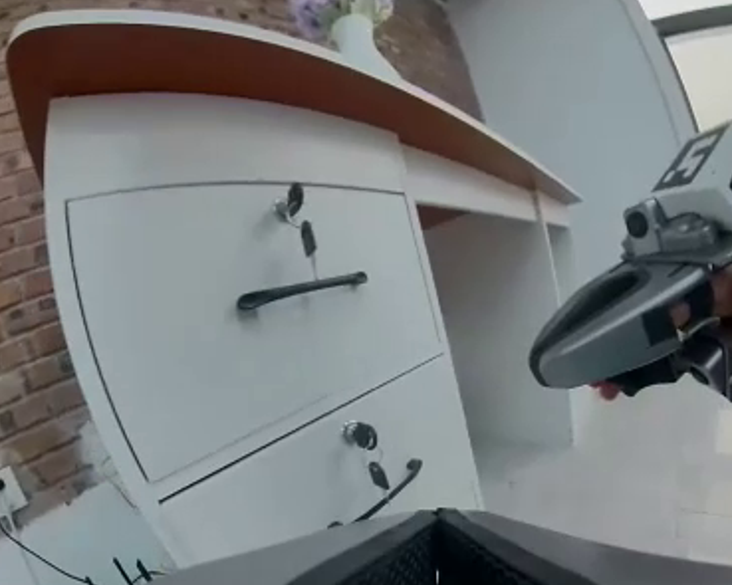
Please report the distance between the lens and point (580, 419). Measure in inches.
29.2 in.
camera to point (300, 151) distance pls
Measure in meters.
0.272 m.
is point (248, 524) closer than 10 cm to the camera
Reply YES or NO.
NO.
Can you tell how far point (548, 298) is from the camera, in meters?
0.695 m.
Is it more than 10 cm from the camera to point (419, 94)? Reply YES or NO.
YES.
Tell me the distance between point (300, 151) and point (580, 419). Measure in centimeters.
101.9 cm.
